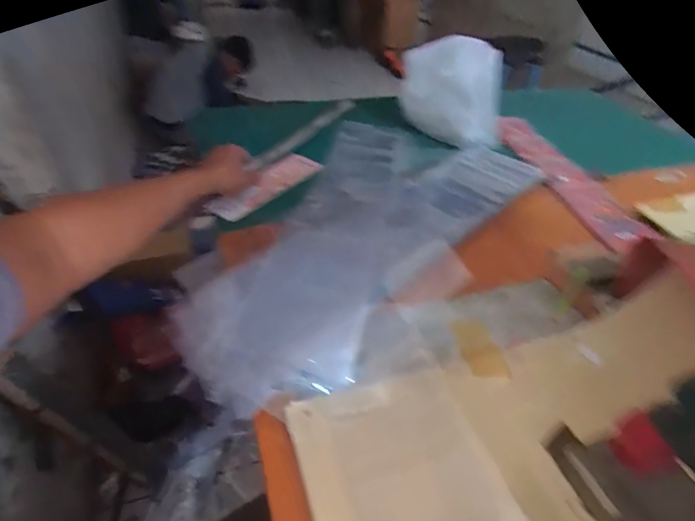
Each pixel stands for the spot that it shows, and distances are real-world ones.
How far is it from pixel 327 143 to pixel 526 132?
498 millimetres

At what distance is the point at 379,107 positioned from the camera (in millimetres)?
1149

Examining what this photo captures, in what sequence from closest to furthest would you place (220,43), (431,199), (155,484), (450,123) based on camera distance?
1. (431,199)
2. (450,123)
3. (155,484)
4. (220,43)

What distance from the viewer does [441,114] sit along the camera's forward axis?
1.001 metres

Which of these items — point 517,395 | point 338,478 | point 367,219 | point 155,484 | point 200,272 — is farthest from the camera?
point 155,484

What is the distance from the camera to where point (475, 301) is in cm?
55.5

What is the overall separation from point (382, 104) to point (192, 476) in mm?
1190

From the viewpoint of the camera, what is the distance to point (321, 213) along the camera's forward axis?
25.64 inches

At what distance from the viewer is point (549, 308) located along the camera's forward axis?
559mm

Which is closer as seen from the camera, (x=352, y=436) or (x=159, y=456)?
(x=352, y=436)

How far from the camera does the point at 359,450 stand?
391mm

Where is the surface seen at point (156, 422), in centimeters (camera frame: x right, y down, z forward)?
(-56.5, 48.0, 119.9)

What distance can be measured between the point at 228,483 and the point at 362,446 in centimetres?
93.0

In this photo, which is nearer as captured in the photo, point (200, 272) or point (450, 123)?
point (200, 272)

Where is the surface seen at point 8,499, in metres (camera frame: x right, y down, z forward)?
(-0.607, 0.428, 0.724)

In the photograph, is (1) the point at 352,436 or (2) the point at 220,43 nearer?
(1) the point at 352,436

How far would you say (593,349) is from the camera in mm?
496

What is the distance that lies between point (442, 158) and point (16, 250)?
0.700m

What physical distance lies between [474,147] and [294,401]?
2.148ft

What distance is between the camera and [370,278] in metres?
0.534

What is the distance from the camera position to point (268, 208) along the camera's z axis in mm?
677

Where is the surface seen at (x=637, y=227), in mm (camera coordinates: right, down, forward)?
(509, -57, 709)

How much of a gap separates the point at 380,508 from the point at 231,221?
48.2 cm
